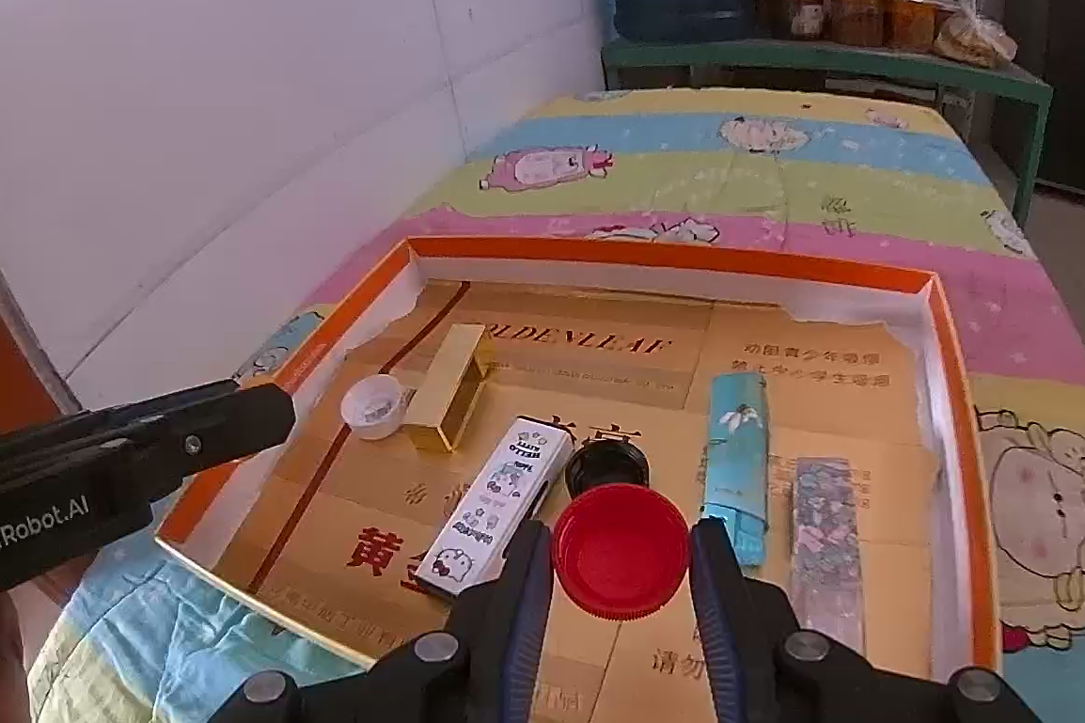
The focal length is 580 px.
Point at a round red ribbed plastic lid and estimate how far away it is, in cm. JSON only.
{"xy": [621, 549], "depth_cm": 12.4}
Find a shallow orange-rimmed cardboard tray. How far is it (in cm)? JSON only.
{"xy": [960, 389], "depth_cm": 19.7}
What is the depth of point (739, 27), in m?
0.86
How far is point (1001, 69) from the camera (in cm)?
75.2
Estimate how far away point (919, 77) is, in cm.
77.5
